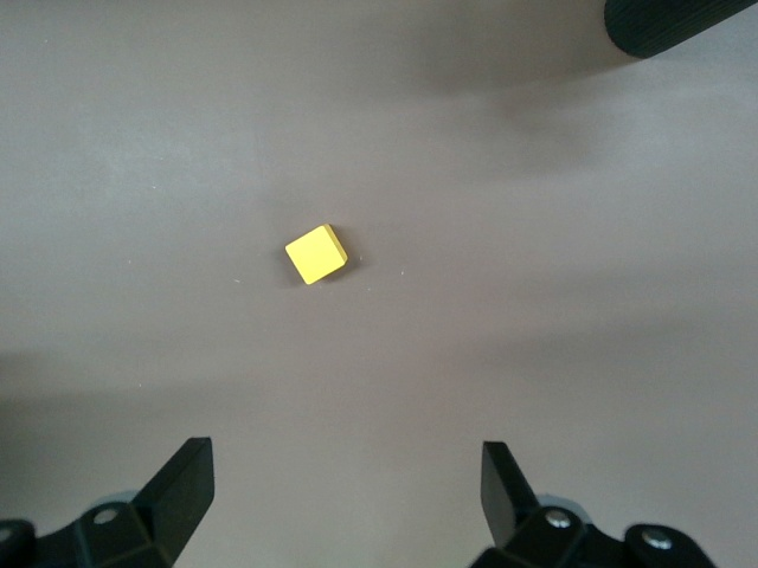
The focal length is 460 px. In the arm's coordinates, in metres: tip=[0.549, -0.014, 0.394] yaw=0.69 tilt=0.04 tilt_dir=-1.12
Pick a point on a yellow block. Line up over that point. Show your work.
Yellow block: at (316, 253)
Spot straight below the gripper: (372, 284)
Error right in the image ≈ -0.059 m
Error up in the image ≈ 0.042 m
Image right, in the arm's axes = (cos(yaw), sin(yaw)) = (cos(0.69), sin(0.69)) = (0.771, 0.637)
Image up, in the arm's axes = (-sin(yaw), cos(yaw)) = (-0.637, 0.771)
Move = error right × image right + error up × image up = -0.059 × (0.771, 0.637) + 0.042 × (-0.637, 0.771) = (-0.072, -0.005) m
Target = tip + move = (0.549, -0.014) + (-0.072, -0.005) = (0.477, -0.019) m
Length of the move = √((-0.072)² + (-0.005)²) = 0.072 m
Lined up to begin with (within 0.02 m)? 0.072 ≥ 0.02, so no
